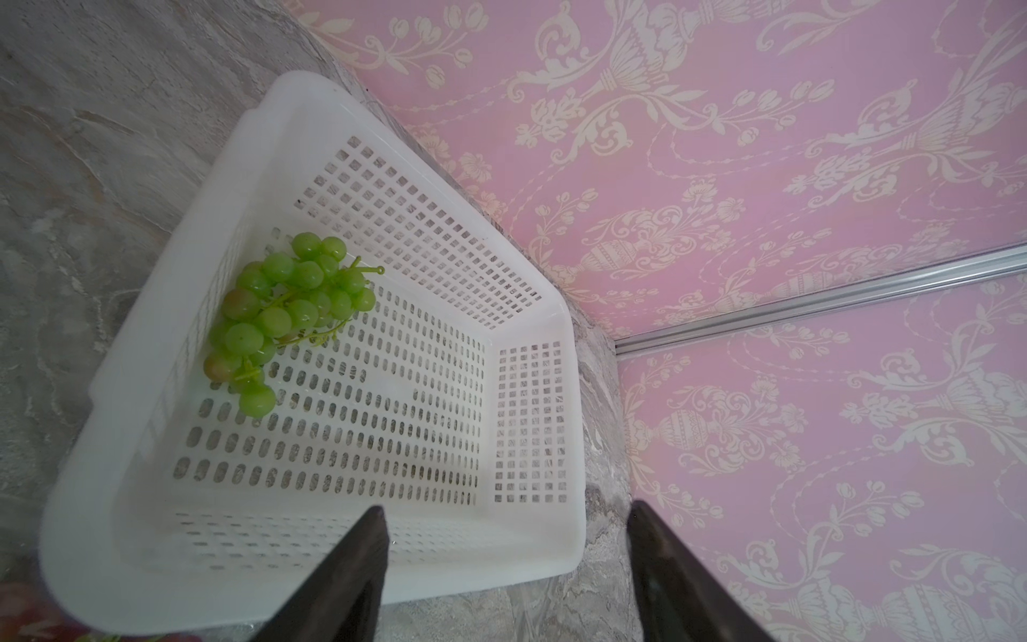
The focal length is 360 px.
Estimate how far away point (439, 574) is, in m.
0.199
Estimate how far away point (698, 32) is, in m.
0.366
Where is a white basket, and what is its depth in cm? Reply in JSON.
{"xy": [426, 418], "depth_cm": 35.5}
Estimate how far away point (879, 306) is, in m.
0.673
